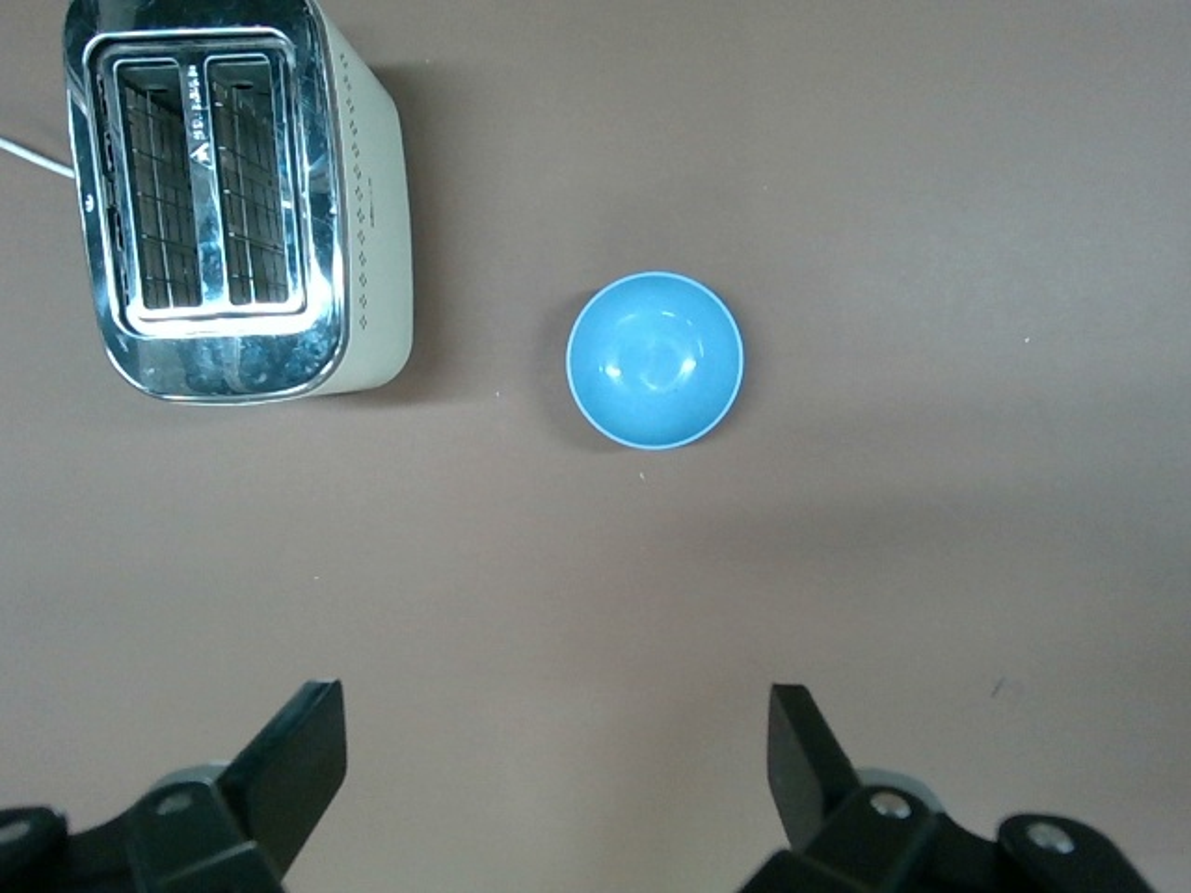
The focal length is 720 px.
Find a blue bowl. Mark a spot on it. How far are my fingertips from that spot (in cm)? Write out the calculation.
Where the fingertips would meet: at (556, 727), depth ≈ 16.4 cm
Blue bowl: at (652, 358), depth ≈ 59.4 cm
Forward = object depth - fingertip depth = 59.4 - 16.4 = 43.0 cm
Right of the fingertips ≈ 5.2 cm
Down from the fingertips ≈ -14.2 cm
Straight-line distance = √(forward² + right² + down²) = √(43.0² + 5.2² + (-14.2)²) = 45.6 cm
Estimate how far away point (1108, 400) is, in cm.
61.2
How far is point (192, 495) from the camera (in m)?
0.621
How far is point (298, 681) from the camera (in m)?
0.641
